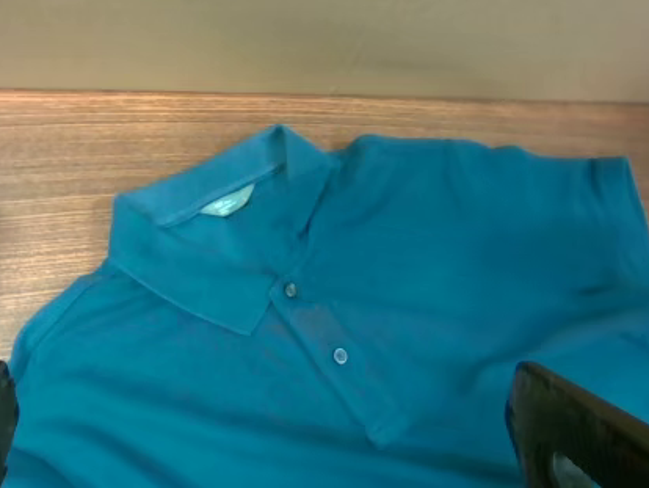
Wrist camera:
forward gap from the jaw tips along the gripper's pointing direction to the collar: 10 inches
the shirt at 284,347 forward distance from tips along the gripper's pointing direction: 9 inches
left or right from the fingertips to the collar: Left
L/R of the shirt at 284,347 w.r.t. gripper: Right
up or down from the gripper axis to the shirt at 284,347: Down
